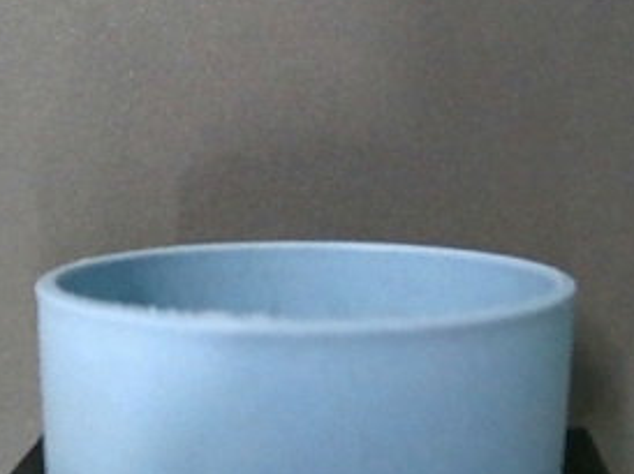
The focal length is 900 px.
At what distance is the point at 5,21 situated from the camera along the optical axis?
178 mm

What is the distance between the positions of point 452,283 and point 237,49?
6.2cm

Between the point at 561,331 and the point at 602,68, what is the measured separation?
6.4 cm

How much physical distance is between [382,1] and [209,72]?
0.04 metres

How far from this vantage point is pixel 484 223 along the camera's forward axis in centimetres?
17.2

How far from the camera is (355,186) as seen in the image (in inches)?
6.83

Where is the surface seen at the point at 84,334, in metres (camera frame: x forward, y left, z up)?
(0.116, 0.029, -0.012)

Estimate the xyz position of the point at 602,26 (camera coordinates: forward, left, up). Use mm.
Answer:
(171, -56, 41)

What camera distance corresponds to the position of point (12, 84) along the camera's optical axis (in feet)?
0.58

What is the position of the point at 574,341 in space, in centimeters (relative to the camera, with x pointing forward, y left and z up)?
(17.1, -4.9, -2.0)

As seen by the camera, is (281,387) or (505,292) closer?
(281,387)

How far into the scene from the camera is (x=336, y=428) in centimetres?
10.9

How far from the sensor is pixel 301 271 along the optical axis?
17.2 cm

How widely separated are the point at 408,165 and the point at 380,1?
0.03m

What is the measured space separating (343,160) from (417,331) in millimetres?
69

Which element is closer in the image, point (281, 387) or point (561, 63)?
point (281, 387)

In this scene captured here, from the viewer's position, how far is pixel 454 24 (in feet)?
0.57

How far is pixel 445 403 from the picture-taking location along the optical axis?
11.3cm

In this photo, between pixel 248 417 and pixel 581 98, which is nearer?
pixel 248 417

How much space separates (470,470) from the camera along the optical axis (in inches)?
4.55
